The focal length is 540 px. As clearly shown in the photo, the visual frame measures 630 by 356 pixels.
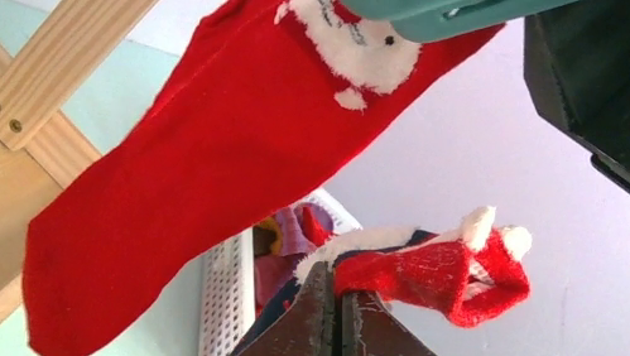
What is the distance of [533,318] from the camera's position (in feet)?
2.493

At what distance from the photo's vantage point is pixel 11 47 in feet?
1.863

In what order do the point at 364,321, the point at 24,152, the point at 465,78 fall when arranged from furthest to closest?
the point at 465,78, the point at 24,152, the point at 364,321

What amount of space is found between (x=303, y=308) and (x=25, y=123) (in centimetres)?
44.1

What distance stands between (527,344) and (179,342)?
1.670 ft

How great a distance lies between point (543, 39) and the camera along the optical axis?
0.486ft

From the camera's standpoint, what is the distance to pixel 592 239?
73.1 centimetres

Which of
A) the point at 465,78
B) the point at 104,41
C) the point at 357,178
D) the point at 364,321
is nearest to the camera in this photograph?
the point at 364,321

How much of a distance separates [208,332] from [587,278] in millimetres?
528

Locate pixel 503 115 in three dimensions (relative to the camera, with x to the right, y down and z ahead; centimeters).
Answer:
(27.6, -9.1, 78.3)

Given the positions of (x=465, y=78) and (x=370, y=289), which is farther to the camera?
(x=465, y=78)

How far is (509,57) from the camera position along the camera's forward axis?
782 millimetres

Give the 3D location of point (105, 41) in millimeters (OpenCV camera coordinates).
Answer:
(-160, -104, 431)

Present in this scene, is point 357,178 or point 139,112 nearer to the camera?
point 139,112

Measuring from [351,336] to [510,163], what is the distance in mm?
741

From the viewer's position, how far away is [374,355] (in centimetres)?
8.2

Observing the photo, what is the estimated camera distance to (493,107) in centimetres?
79.0

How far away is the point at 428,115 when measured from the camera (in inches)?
32.62

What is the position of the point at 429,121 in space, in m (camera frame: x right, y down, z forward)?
(0.177, -0.085, 0.827)

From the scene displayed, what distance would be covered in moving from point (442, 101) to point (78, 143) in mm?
525

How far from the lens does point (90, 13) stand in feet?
1.388

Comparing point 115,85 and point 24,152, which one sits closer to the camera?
point 24,152

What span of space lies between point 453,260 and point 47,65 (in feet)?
1.384
